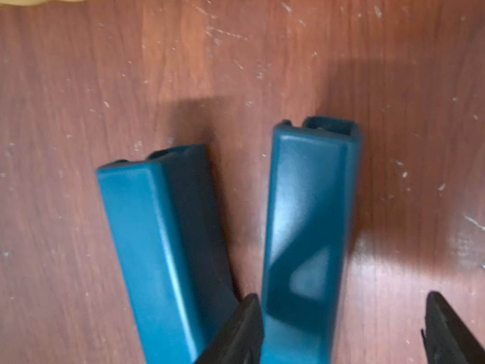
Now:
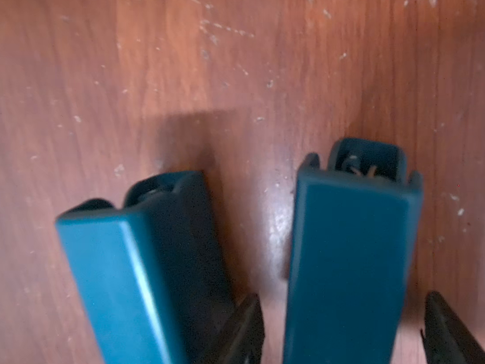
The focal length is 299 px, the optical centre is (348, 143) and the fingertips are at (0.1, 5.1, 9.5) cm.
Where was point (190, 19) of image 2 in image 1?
[199, 26]
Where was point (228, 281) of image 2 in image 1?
[223, 236]
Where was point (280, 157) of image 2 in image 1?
[266, 133]
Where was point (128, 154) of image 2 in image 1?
[146, 132]
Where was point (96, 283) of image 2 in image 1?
[125, 225]
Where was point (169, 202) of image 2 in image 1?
[181, 160]
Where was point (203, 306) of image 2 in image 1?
[204, 249]
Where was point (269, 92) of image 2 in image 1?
[258, 82]
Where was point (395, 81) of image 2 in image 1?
[353, 72]
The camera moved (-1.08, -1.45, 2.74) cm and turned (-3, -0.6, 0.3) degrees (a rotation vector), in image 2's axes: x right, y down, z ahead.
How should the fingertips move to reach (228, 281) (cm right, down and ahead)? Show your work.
Same point in image 1: (223, 236)
Lens distortion: small
With the camera's turn undone = (223, 236) rotated by (3, 0.6, -0.3) degrees = (229, 219)
Shift in y = 219 - 281 = -62 px
Pixels from centre = 219 - 143 = 76 px
Depth = (focal length * move down - pixels from centre * move ahead) / shift = (299 * (-1.45) - 76 * 2.74) / (-62) = (-433.55 - 208.24) / (-62) = -641.79 / (-62) = 10.4 cm
Right of the camera ~ -4.2 cm
Down from the camera ~ 4.5 cm
Offset = (right, down, depth) - fingertips = (-4.2, 4.5, 10.4) - (0.1, 5.1, 9.5) = (-4.3, -0.6, 0.9) cm
Would the fingertips close on that exact spot? maybe
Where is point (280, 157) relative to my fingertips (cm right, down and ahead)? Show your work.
Same point in image 1: (266, 133)
Lens distortion: small
With the camera's turn undone = (266, 133) rotated by (3, 0.6, -0.3) degrees = (269, 118)
Shift in y = 118 - 157 = -39 px
Pixels from centre = 118 - 143 = -25 px
Depth = (focal length * move down - pixels from centre * move ahead) / shift = (299 * (-1.45) - (-25) * 2.74) / (-39) = (-433.55 - (-68.5)) / (-39) = -365.05 / (-39) = 9.4 cm
Right of the camera = (x - centre x) * depth / focal length = (280 - 348) * 9.4 / 299 = -2.1 cm
Down from the camera = (y - centre y) * depth / focal length = (157 - 143) * 9.4 / 299 = 0.4 cm
Offset = (right, down, depth) - fingertips = (-2.1, 0.4, 9.4) - (0.1, 5.1, 9.5) = (-2.2, -4.7, -0.1) cm
Would the fingertips close on that exact spot? no
